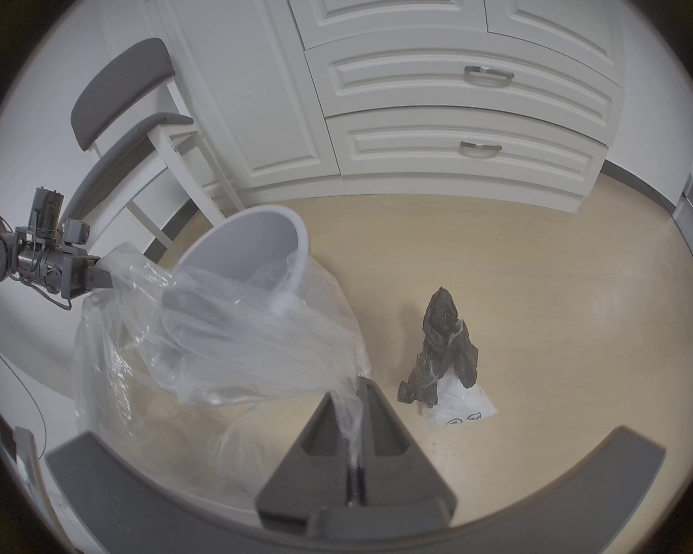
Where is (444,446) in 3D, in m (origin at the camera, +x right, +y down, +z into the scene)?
(0.148, 0.259, 0.214)

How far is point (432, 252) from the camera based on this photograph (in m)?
0.425

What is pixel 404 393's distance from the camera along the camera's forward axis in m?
0.225

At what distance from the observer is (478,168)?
1.370 ft

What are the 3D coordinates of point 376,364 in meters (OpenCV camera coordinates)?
(0.052, 0.151, 0.317)

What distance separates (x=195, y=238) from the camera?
0.770 meters

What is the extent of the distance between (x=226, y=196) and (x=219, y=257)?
695 millimetres

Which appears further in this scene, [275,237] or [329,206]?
[329,206]

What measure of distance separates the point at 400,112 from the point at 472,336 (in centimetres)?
51.4

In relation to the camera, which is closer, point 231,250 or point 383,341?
point 231,250

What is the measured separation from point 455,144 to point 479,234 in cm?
23.8

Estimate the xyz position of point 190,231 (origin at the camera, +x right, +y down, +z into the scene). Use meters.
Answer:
(-0.830, -0.246, 0.849)

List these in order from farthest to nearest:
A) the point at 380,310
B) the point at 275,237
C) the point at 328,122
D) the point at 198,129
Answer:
the point at 198,129 > the point at 328,122 > the point at 380,310 > the point at 275,237

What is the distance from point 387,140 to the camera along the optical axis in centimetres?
44.2

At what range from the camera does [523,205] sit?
0.442 m

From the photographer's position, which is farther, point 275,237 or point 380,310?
point 380,310

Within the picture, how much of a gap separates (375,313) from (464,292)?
0.607 feet

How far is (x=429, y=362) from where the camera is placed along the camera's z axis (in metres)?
0.209

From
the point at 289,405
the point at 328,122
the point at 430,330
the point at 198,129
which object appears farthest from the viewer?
the point at 198,129

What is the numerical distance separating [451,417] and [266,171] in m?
0.822

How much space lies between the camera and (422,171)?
1.589 feet

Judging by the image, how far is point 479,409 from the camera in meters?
0.197

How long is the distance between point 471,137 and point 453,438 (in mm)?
625
